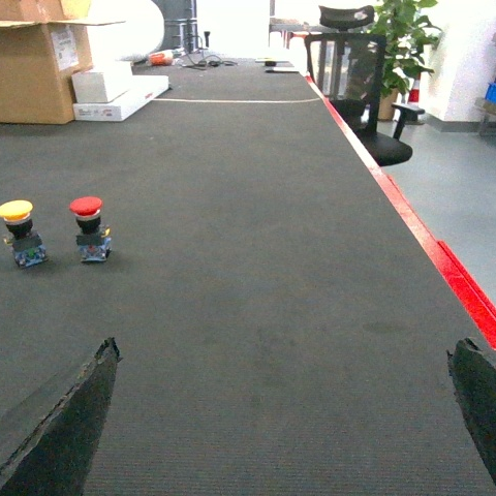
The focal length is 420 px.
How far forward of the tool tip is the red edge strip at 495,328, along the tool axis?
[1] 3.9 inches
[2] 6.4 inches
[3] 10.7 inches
[3] 10.7 inches
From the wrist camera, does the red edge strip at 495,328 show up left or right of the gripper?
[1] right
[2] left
[1] right
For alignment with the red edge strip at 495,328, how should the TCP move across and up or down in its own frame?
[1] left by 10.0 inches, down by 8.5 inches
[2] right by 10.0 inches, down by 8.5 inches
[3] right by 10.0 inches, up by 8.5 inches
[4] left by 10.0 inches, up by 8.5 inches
[2] right by 10.0 inches, down by 8.5 inches
